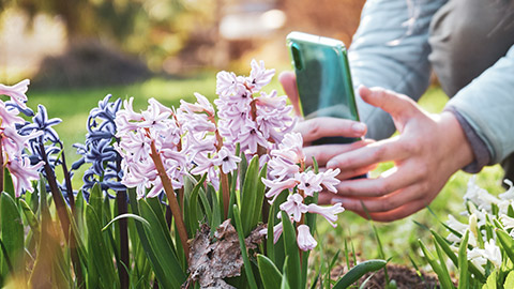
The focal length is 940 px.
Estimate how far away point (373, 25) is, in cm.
149.2
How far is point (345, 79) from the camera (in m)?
1.13
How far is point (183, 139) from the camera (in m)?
0.90
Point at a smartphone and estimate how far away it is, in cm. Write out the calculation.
Location: (322, 79)
Edges: (306, 33), (345, 142)
Size in pixels = sqrt((345 - 306)^2 + (142 - 33)^2) = 116 px
Actual size: about 14.0 cm
Distance from the camera = focal length * actual size / size in pixels = 940 * 14.0 / 116 = 113.4 cm
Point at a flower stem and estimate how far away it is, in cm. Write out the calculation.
Location: (62, 216)
Edges: (40, 141), (81, 287)
Size in pixels = sqrt((81 - 40)^2 + (287 - 141)^2) = 152 px
Actual size: about 14.7 cm
Distance from the camera = focal length * actual size / size in pixels = 940 * 14.7 / 152 = 90.9 cm
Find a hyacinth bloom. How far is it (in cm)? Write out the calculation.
Location: (299, 187)
Edges: (284, 136), (315, 245)
Size in pixels = sqrt((315 - 284)^2 + (245 - 136)^2) = 113 px
Actual size: about 9.9 cm
Distance from the camera = focal length * actual size / size in pixels = 940 * 9.9 / 113 = 82.4 cm
